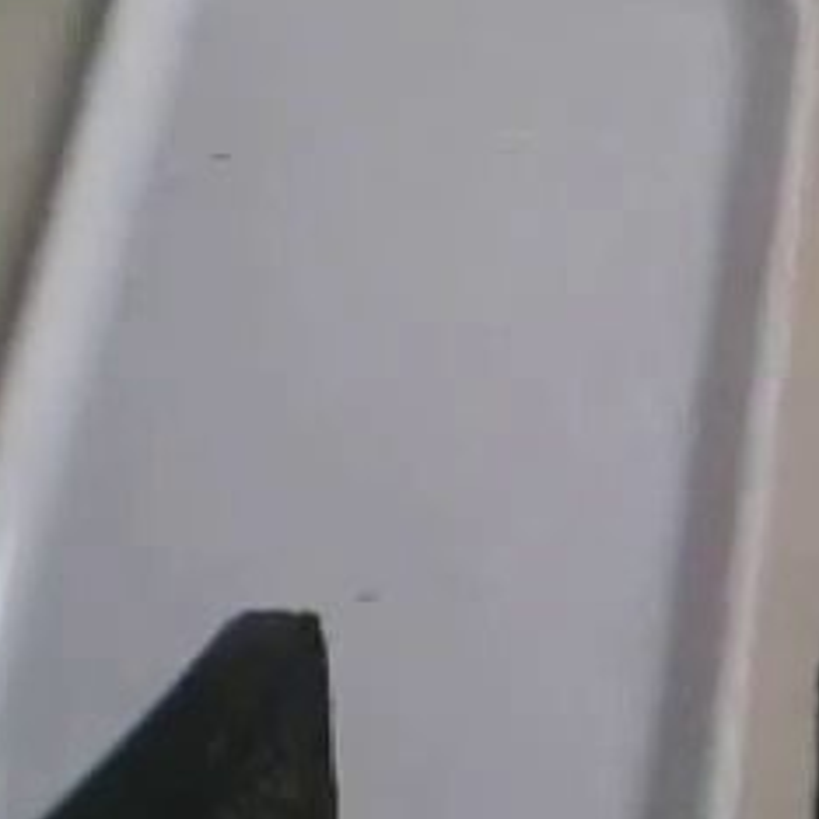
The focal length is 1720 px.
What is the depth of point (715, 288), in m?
0.429
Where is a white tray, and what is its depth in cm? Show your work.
Pixel: (400, 337)
Edge pixels: (4, 381), (760, 482)
Size in the image = sqrt((760 - 4)^2 + (482 - 381)^2) = 763 px
Actual size: about 19.5 cm
Distance = focal length * actual size / size in the image = 1720 * 19.5 / 763 = 44.0 cm
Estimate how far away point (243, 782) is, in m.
0.092
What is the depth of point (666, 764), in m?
0.387
